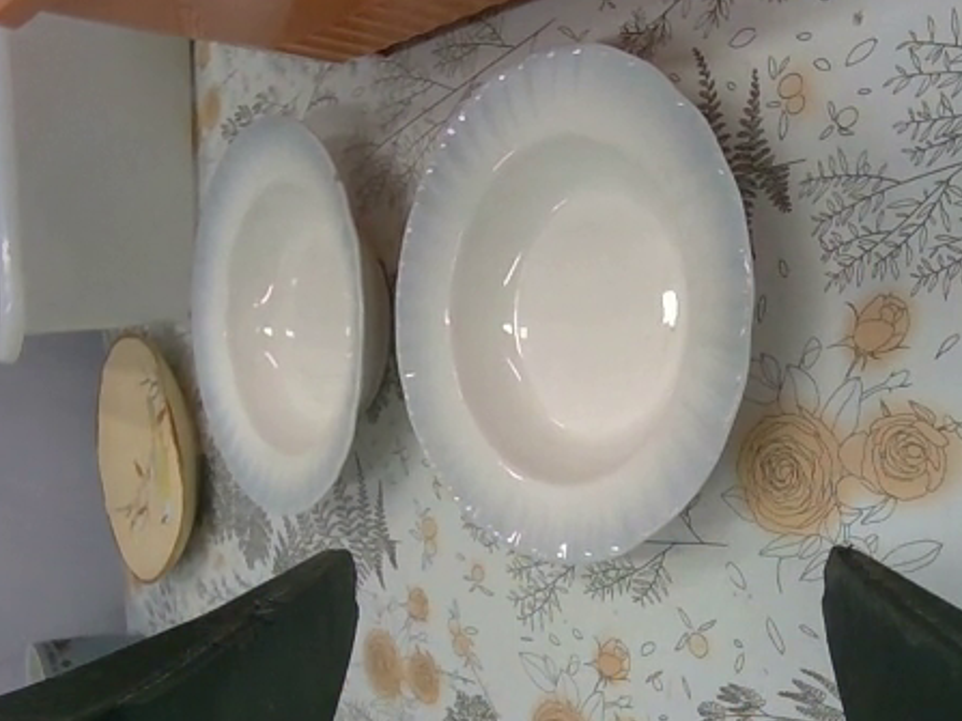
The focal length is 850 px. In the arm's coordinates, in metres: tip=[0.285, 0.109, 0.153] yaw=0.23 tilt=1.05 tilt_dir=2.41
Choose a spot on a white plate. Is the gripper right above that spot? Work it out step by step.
White plate: at (575, 298)
Where the gripper would land: (928, 498)
Offset right in the image ≈ -0.136 m
Offset up in the image ≈ 0.067 m
Image right, in the arm's axes = (cos(yaw), sin(yaw)) = (cos(0.23), sin(0.23)) = (0.974, 0.228)
Image up, in the arm's axes = (-sin(yaw), cos(yaw)) = (-0.228, 0.974)
Move = offset right * image right + offset up * image up = -0.136 * (0.974, 0.228) + 0.067 * (-0.228, 0.974) = (-0.148, 0.034) m
Goal = tip + move = (0.285, 0.109) + (-0.148, 0.034) = (0.137, 0.143) m
Length of the move = sqrt((-0.148)^2 + 0.034^2) = 0.152 m
Lined up (within 0.02 m)? 0.152 >= 0.02, so no
